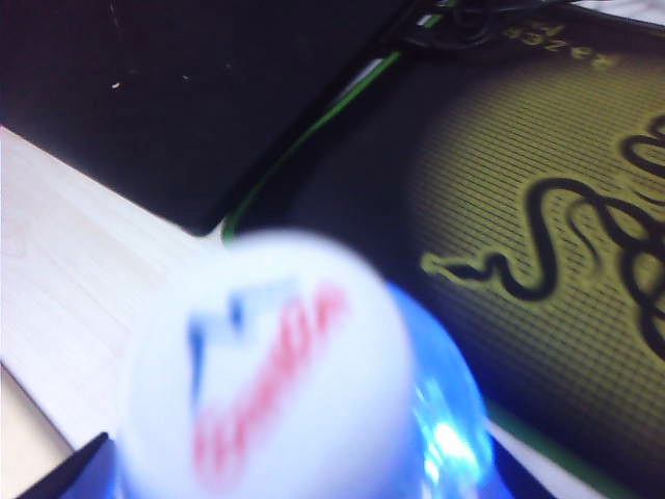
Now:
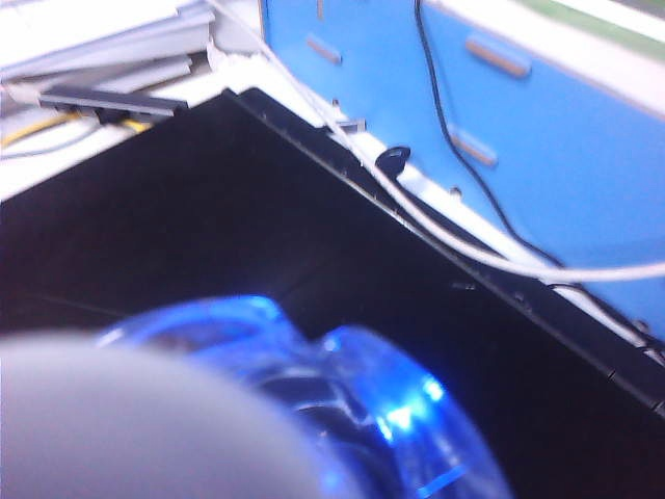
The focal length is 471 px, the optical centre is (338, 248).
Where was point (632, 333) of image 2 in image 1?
out of view
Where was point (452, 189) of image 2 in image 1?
out of view
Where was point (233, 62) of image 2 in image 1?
out of view
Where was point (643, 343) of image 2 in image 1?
out of view
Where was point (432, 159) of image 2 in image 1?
out of view
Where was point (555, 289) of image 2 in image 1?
out of view
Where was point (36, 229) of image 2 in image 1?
out of view
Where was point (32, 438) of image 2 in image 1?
out of view
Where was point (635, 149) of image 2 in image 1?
out of view
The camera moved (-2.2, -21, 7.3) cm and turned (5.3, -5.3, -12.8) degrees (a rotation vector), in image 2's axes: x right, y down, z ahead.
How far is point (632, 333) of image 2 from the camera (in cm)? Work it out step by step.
In image 1: out of view, so can't triangulate
Depth by eye ~ 25.1 cm
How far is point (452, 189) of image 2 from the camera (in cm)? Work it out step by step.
In image 1: out of view, so can't triangulate
Depth by eye ~ 32.3 cm
